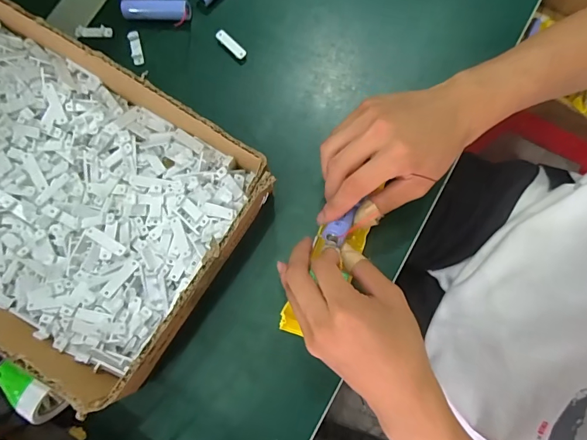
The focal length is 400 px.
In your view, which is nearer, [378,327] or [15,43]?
[378,327]

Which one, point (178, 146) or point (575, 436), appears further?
point (178, 146)

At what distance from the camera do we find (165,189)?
367 millimetres

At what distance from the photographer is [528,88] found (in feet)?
1.044

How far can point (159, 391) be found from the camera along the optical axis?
35.6 centimetres

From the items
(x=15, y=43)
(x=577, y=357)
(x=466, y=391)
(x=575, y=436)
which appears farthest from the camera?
(x=15, y=43)

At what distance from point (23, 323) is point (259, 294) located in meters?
0.187

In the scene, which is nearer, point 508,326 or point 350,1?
point 508,326

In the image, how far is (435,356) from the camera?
411 mm

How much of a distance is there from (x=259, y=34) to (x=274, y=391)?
0.345 meters

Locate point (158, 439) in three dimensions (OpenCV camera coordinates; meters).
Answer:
(-0.114, 0.187, 0.350)

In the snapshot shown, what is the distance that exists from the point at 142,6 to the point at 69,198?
0.670 ft

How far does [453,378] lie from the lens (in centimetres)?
37.4

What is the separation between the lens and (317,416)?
0.347 m

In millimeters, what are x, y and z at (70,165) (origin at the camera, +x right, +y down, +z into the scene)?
(-204, -50, 384)

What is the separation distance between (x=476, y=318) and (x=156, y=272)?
30.6cm

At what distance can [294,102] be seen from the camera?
1.313 feet

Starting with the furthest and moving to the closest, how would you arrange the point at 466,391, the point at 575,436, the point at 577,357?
the point at 466,391, the point at 577,357, the point at 575,436

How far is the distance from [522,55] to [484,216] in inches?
6.73

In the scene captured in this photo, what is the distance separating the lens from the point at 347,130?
0.315 meters

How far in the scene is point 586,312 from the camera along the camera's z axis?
1.018 feet

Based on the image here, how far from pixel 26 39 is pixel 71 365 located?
0.991 feet

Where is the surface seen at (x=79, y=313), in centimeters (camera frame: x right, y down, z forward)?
(-16.9, 7.5, 33.1)
